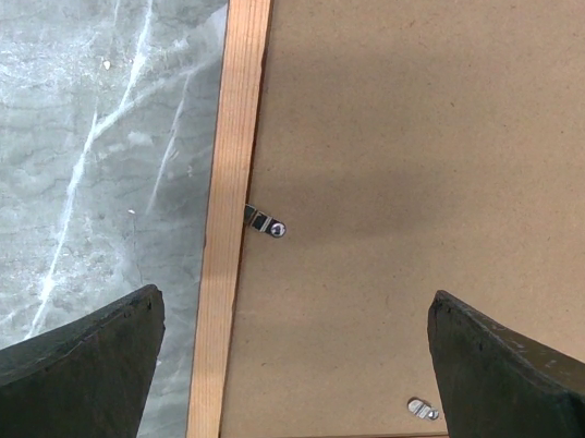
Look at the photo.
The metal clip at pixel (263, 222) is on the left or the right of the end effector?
left
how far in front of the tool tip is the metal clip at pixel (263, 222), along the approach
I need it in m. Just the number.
0.059
